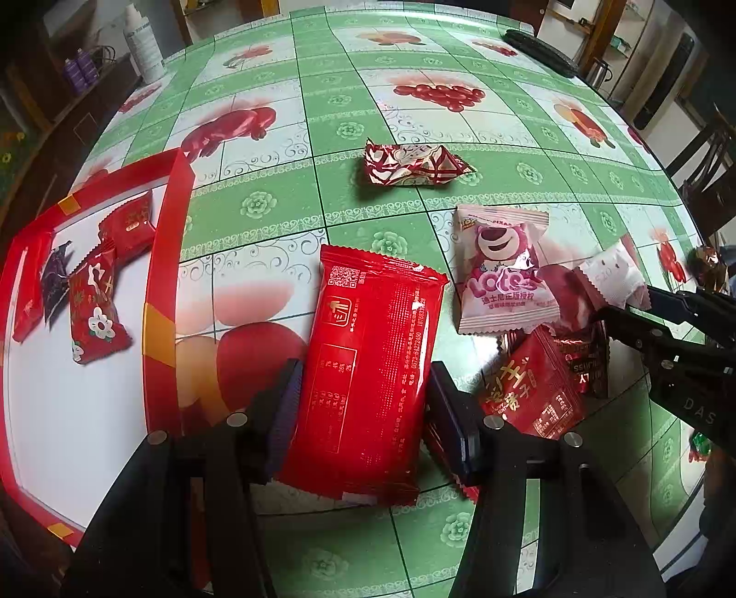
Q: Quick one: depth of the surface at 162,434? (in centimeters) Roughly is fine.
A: Roughly 6 cm
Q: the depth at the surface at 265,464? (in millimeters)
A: Roughly 65 mm
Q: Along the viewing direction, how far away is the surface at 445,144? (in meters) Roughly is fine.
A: Roughly 0.18 m
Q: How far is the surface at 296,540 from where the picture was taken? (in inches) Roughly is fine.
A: Roughly 4 in
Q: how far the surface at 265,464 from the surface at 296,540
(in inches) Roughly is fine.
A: Roughly 3 in
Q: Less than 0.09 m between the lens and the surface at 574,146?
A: No
